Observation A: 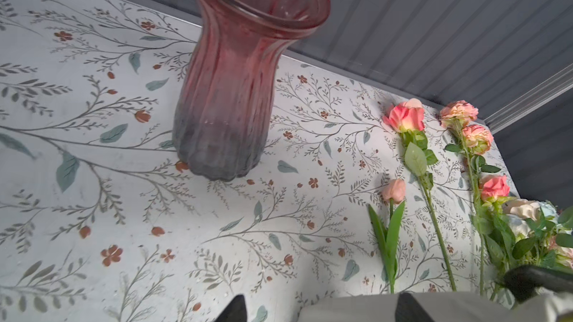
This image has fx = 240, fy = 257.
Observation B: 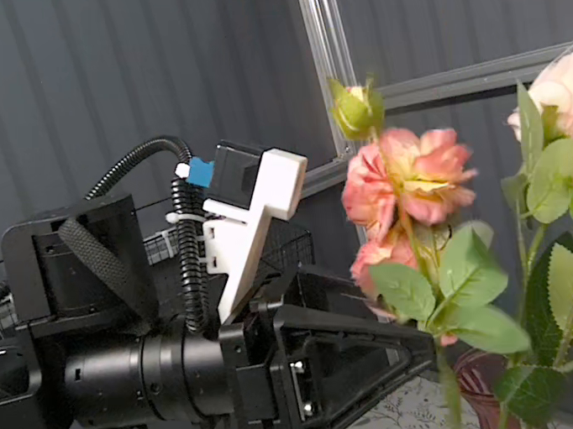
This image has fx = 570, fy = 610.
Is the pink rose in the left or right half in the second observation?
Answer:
right
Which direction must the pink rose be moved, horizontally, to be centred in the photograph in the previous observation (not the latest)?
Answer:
left
